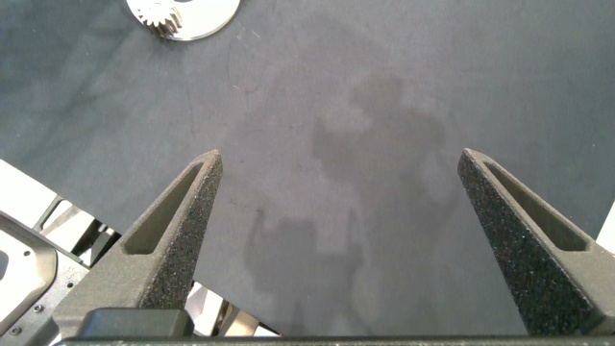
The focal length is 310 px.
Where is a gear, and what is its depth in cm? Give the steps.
Location: (159, 15)
Endpoints: (138, 18), (181, 18)
Apparent span = 181 - 138 = 43 px
Actual span ≈ 4.9 cm
Distance = focal length · actual span / apparent span = 310 · 4.9 / 43 = 35.3 cm
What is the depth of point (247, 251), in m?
0.350
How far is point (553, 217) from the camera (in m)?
0.087
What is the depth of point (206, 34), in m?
0.368
